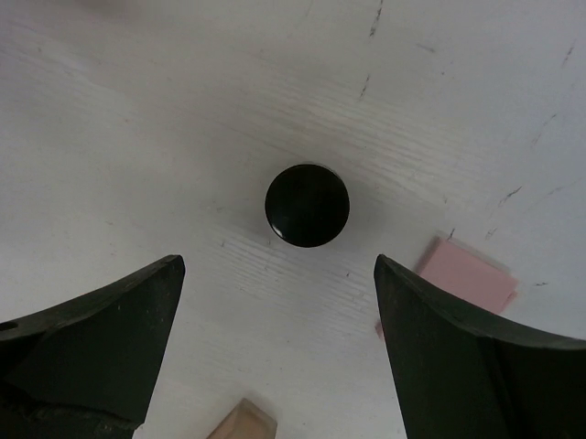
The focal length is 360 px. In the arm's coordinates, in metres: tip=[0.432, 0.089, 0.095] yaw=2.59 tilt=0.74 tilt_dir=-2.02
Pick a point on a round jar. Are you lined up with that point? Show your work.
Round jar: at (306, 206)
Going straight down, the gripper lands at: (289, 242)
Offset right in the image ≈ 0.009 m
Offset up in the image ≈ 0.021 m
Image right, in the arm's axes = (cos(yaw), sin(yaw)) = (cos(2.59), sin(2.59)) = (-0.852, 0.524)
Image up, in the arm's axes = (-sin(yaw), cos(yaw)) = (-0.524, -0.852)
Move = offset right * image right + offset up * image up = 0.009 * (-0.852, 0.524) + 0.021 * (-0.524, -0.852) = (-0.019, -0.013) m
Goal = tip + move = (0.432, 0.089) + (-0.019, -0.013) = (0.413, 0.076) m
Length of the move = sqrt((-0.019)^2 + (-0.013)^2) = 0.023 m
Lined up (within 0.02 m)? 0.023 >= 0.02, so no
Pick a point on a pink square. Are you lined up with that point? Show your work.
Pink square: at (468, 275)
Going straight down, the gripper lands at: (289, 242)
Offset right in the image ≈ 0.106 m
Offset up in the image ≈ -0.023 m
Image right, in the arm's axes = (cos(yaw), sin(yaw)) = (cos(2.59), sin(2.59)) = (-0.852, 0.524)
Image up, in the arm's axes = (-sin(yaw), cos(yaw)) = (-0.524, -0.852)
Move = offset right * image right + offset up * image up = 0.106 * (-0.852, 0.524) + (-0.023) * (-0.524, -0.852) = (-0.078, 0.075) m
Goal = tip + move = (0.432, 0.089) + (-0.078, 0.075) = (0.354, 0.164) m
Length of the move = sqrt((-0.078)^2 + 0.075^2) = 0.108 m
Lined up (within 0.02 m)? 0.108 >= 0.02, so no
